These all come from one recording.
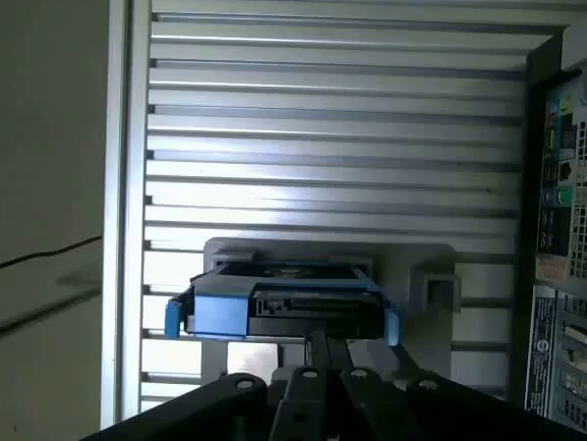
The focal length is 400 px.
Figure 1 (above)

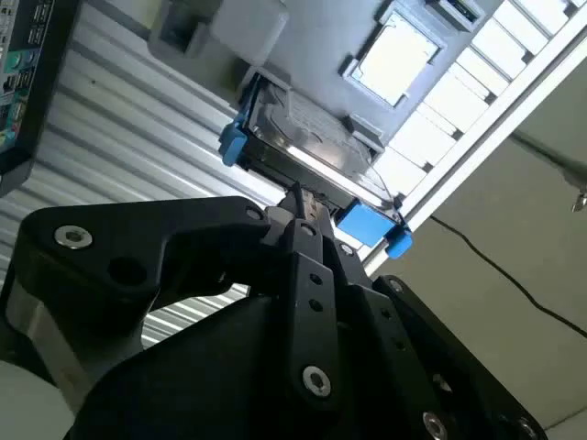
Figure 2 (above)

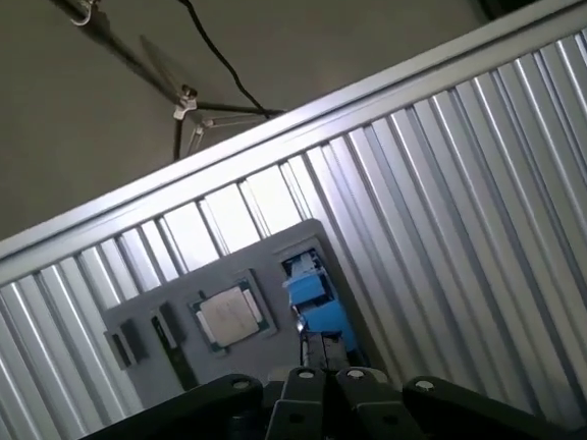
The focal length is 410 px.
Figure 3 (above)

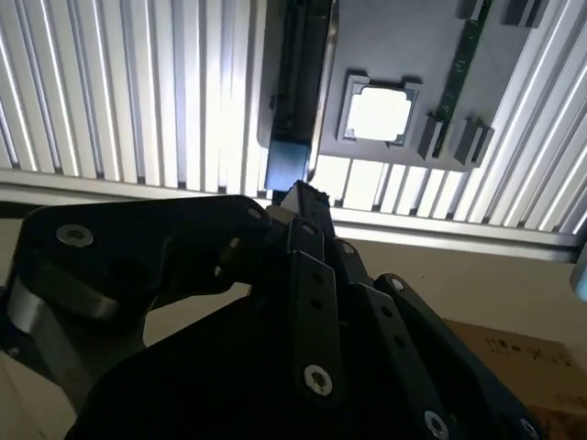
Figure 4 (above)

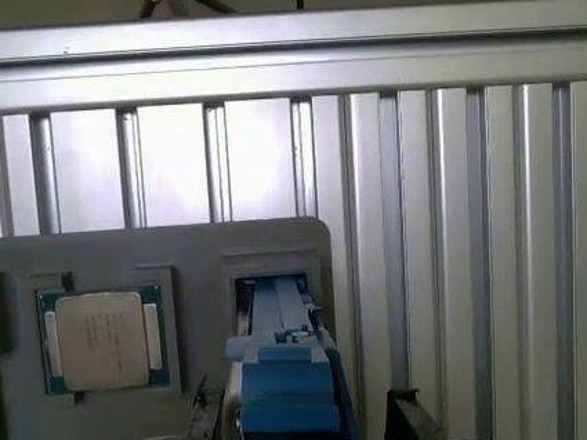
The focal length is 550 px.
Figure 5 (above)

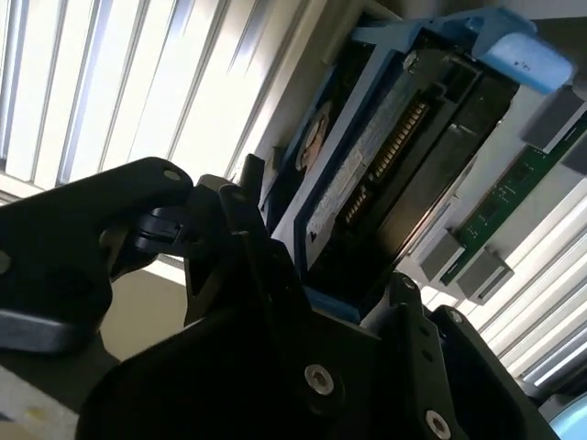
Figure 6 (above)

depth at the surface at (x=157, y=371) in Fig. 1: 14 inches
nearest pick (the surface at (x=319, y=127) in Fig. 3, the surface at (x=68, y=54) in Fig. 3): the surface at (x=319, y=127) in Fig. 3
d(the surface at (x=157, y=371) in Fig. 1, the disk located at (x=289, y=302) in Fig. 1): 9 inches
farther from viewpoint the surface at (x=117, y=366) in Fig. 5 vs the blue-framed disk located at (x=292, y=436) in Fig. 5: the surface at (x=117, y=366) in Fig. 5
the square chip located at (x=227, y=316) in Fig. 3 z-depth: 13 inches
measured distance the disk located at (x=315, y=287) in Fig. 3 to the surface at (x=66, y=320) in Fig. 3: 10 inches
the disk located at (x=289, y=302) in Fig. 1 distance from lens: 8 inches
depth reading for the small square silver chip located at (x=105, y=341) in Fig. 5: 9 inches
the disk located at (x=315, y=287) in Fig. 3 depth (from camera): 8 inches
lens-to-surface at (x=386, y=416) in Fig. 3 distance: 4 inches
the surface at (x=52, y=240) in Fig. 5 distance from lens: 9 inches
